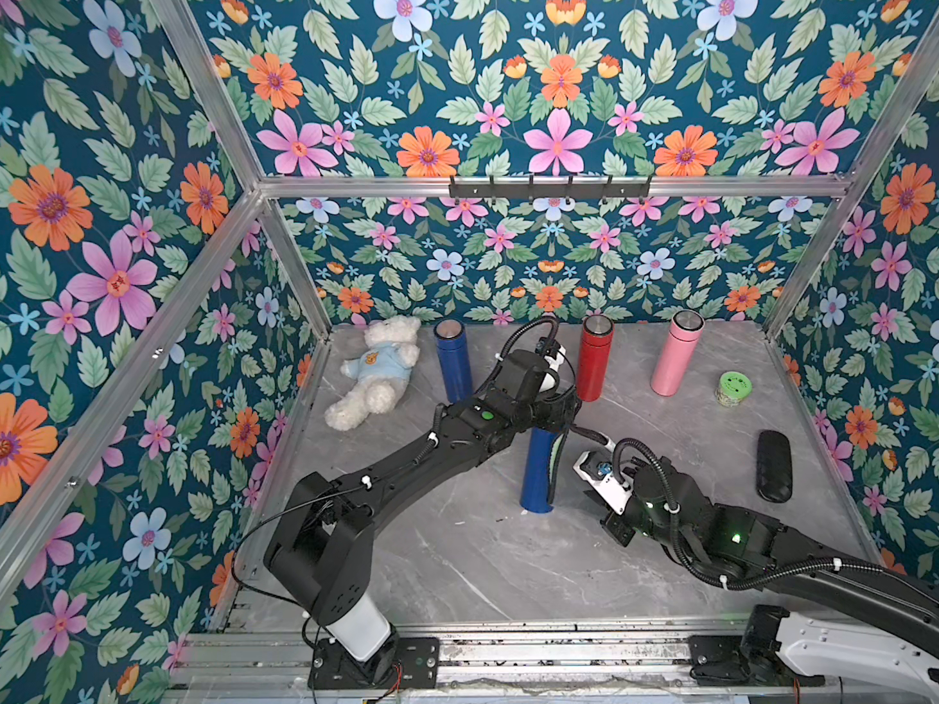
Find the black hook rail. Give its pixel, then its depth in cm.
(491, 191), 93.6 cm
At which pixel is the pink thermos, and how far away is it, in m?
(686, 325), 0.933 m
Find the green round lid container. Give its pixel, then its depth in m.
(733, 387), 1.045 m
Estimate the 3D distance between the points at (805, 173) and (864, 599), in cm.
81.9
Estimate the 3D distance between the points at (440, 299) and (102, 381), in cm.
69.6
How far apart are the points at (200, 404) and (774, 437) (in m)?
1.124
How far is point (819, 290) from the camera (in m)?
1.087
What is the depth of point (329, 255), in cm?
109.6
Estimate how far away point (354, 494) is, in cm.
47.1
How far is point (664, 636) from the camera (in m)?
0.780
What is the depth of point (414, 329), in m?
1.096
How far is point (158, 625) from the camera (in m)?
0.728
